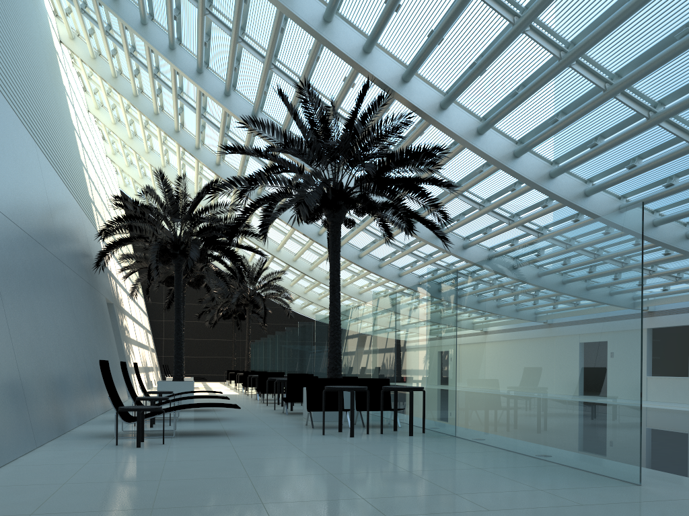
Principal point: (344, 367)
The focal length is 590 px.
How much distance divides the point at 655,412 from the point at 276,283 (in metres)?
24.3

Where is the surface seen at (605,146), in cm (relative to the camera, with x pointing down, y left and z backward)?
(-420, -497, -1116)

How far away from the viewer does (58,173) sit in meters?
14.3

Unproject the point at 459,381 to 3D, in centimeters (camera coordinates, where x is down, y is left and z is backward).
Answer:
(22, -179, -914)

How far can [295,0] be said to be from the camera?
11.5 meters

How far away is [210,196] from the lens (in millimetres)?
11549

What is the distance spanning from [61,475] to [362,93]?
8.83m

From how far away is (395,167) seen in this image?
1140 centimetres

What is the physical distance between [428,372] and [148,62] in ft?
51.0

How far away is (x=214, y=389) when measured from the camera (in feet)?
91.4

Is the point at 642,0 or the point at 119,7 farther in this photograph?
the point at 119,7

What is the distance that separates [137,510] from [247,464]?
7.01ft

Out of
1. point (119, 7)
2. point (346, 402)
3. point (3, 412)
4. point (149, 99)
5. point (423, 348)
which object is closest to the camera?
point (3, 412)

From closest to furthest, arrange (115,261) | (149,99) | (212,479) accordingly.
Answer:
(212,479) → (149,99) → (115,261)

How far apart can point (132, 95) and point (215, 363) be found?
70.9 feet

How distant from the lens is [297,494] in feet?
16.2

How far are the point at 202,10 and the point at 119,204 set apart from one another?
508 centimetres

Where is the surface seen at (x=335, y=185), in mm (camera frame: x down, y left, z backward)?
(-3781, 189, -12175)

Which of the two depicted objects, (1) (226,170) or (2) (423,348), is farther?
(1) (226,170)

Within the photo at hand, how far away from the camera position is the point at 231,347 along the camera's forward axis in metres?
41.6

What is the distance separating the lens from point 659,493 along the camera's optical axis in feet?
16.8

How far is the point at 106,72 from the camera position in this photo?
21955 millimetres

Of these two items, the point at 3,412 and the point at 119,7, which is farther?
the point at 119,7
